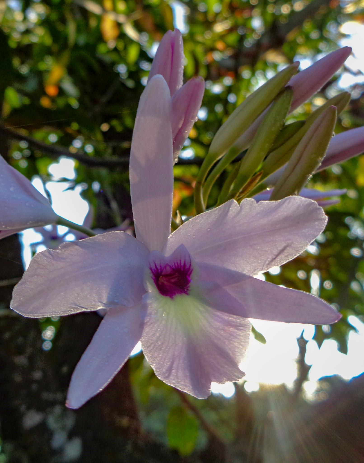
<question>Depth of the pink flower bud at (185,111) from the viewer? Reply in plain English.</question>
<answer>In camera coordinates, the pink flower bud at (185,111) has a depth of 15.6 cm.</answer>
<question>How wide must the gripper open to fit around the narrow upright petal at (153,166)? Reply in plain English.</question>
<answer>From the image, the width of the narrow upright petal at (153,166) is estimated at 1.1 cm.</answer>
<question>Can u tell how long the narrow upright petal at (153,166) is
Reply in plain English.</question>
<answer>The length of the narrow upright petal at (153,166) is about 4.5 cm.</answer>
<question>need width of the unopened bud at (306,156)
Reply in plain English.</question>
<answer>The unopened bud at (306,156) is roughly 0.8 cm across.</answer>
